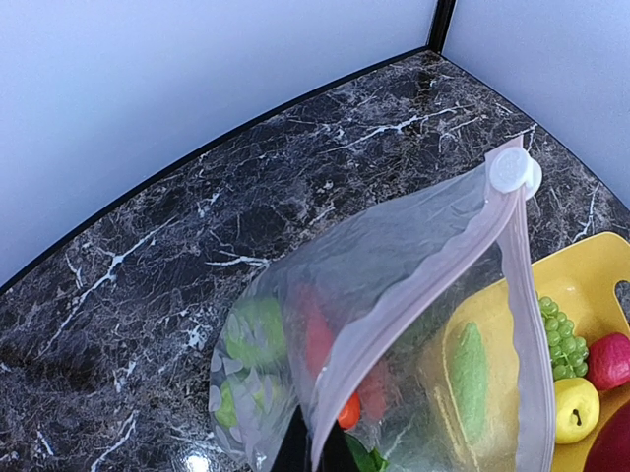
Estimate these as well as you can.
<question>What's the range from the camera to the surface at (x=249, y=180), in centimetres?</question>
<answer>46.9 centimetres</answer>
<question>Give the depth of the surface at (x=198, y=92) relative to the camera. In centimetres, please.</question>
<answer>44.8 centimetres</answer>
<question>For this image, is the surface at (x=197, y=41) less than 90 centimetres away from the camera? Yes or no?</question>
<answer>yes</answer>
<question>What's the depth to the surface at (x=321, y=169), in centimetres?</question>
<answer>47.6 centimetres</answer>
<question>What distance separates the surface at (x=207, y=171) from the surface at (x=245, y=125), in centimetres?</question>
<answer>11.9 centimetres</answer>
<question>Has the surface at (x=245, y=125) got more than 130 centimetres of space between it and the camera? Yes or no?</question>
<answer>no</answer>
